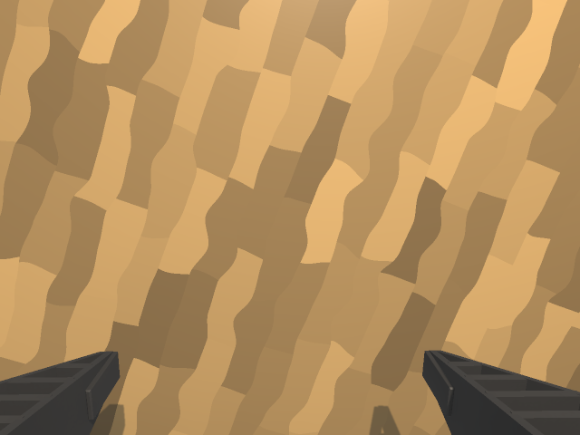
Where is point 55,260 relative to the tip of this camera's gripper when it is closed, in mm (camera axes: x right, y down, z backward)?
(-78, -28, -23)

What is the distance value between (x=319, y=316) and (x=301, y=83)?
85mm

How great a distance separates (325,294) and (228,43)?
0.10 m

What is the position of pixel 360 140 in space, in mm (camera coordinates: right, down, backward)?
(25, -27, -143)

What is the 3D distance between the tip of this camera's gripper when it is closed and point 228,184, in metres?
0.06

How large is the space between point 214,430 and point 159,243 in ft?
0.25

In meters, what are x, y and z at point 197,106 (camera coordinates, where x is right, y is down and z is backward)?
(-0.032, -0.038, -0.138)

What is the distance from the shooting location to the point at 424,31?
0.454 feet

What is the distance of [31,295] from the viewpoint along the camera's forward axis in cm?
14.5

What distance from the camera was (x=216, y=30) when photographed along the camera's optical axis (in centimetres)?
13.4

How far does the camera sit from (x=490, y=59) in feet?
0.46

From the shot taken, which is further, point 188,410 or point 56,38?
point 188,410

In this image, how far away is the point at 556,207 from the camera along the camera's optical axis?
5.99 inches

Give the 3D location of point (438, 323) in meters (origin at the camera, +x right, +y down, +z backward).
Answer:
(0.058, 0.041, -0.157)

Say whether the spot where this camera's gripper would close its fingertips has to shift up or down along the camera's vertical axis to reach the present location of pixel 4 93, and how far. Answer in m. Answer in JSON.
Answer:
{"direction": "up", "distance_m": 0.084}

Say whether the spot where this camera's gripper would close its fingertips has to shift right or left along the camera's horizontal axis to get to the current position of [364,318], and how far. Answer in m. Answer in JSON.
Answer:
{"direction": "right", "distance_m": 0.034}

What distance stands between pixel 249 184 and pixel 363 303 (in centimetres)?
6.2

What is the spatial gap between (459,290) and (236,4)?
0.428 feet

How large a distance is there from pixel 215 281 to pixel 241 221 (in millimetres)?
24

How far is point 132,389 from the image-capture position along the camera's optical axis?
153 mm

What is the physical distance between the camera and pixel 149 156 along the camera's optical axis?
0.14m

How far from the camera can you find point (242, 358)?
0.506 feet

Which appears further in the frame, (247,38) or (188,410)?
(188,410)

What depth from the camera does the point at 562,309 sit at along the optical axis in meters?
0.16
